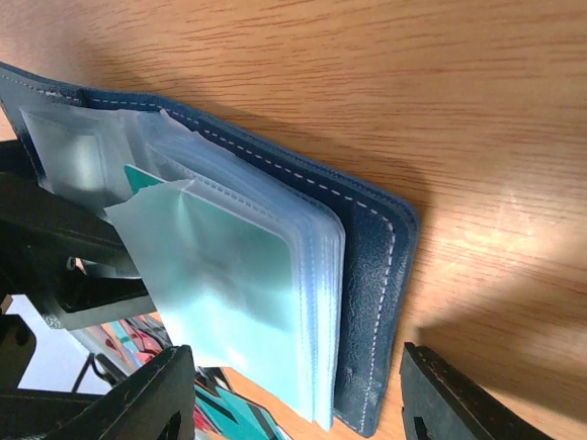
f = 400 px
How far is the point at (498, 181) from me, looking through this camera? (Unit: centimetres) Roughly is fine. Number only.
6
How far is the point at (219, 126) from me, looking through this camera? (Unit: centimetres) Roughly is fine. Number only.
9
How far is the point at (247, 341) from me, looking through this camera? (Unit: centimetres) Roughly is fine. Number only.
12
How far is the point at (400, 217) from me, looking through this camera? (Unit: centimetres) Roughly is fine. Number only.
7
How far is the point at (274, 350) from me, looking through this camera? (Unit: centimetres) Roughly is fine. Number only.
11
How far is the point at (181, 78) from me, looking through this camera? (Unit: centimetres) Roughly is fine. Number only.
10
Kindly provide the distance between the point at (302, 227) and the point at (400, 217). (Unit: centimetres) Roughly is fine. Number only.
2
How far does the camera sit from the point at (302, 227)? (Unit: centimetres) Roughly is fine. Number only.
8
